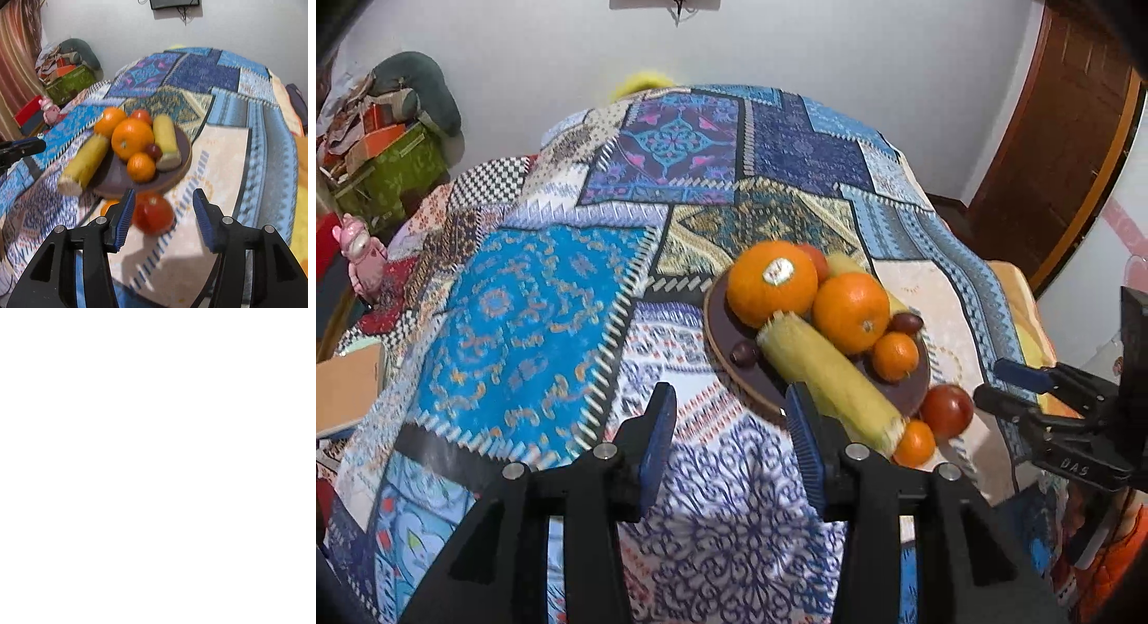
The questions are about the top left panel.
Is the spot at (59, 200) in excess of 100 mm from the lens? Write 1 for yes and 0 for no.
1
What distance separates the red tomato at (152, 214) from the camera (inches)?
Roughly 5.3 in.
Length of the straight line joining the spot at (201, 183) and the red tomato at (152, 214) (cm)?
Just about 8.4 cm.
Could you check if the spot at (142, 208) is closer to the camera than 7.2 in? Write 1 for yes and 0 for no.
1
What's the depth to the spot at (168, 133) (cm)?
Somewhere near 21.7 cm.
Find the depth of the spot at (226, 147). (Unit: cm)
I'd say 20.6 cm.
